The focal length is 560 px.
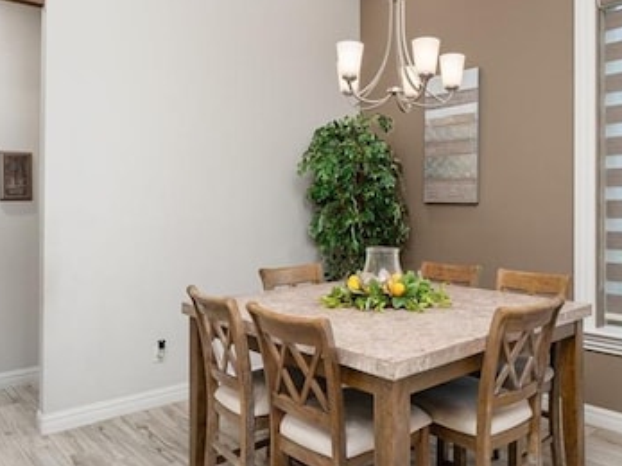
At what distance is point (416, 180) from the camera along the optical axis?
4325mm

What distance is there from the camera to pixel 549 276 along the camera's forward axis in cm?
270

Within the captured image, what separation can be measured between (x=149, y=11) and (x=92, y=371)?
2308mm

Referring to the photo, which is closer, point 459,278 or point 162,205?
point 459,278

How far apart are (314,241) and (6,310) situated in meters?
2.34

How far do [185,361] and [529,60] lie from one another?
10.2ft

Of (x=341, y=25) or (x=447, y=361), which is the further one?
(x=341, y=25)

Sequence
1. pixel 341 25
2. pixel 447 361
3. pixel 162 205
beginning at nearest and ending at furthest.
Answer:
1. pixel 447 361
2. pixel 162 205
3. pixel 341 25

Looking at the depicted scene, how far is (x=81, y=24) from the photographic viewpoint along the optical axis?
3.42 meters

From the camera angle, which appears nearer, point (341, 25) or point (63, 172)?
point (63, 172)

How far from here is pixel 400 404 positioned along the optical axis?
1.68 metres

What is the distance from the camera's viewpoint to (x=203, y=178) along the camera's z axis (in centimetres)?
398

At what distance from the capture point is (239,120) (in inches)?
162

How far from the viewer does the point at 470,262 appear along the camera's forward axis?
12.9 feet

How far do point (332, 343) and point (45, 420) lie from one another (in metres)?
2.45

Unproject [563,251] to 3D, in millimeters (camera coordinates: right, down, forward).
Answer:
(1591, 117, 3359)

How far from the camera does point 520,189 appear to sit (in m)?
3.58

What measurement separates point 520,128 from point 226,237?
2199 mm

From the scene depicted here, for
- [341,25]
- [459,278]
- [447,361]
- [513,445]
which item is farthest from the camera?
[341,25]

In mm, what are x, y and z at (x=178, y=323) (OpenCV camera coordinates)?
(-887, 611, 3937)

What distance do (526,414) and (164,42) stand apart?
3.12 meters

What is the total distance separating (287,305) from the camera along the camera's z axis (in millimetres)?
2482

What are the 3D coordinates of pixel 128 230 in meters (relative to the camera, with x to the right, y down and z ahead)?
(-1.15, -0.02, 3.68)
